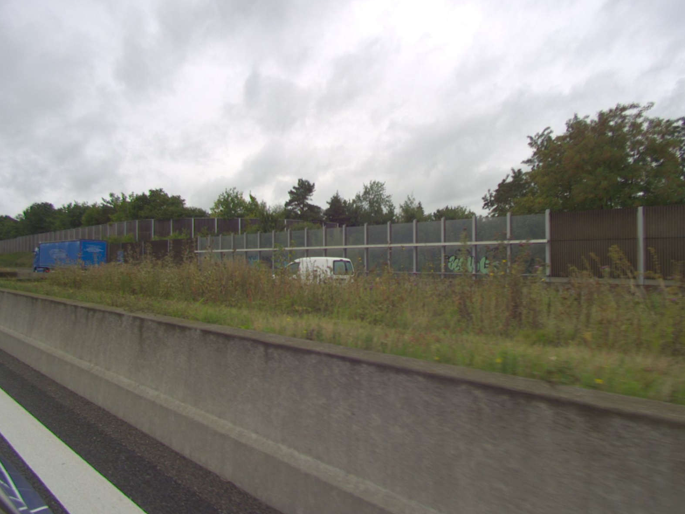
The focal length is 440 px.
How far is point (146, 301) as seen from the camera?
717 cm

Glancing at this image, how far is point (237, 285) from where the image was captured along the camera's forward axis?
7652 mm

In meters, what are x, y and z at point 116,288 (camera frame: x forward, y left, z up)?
(9.07, 4.66, -0.64)

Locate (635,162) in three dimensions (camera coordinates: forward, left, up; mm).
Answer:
(25811, -17548, 5499)

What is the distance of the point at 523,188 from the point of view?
138 feet

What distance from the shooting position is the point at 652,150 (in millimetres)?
25547

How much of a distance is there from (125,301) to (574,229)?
67.1 feet

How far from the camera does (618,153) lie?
84.0ft

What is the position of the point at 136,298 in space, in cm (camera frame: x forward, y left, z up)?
(810, 380, -74)

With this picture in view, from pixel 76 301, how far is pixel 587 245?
2123cm

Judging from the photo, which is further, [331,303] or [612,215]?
[612,215]

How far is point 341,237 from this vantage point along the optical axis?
31.3m

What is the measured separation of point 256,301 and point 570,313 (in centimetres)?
432

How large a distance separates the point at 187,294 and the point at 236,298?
1513mm

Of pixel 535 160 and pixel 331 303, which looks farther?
pixel 535 160

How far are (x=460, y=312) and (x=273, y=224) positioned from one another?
147ft

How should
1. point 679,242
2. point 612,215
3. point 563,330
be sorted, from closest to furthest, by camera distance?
point 563,330, point 679,242, point 612,215

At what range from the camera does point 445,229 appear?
1030 inches

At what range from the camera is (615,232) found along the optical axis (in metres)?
20.0

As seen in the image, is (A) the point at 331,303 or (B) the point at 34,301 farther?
(B) the point at 34,301

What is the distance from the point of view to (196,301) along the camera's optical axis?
22.9 feet

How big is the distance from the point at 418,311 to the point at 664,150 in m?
28.1

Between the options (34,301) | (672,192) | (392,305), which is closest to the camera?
(392,305)
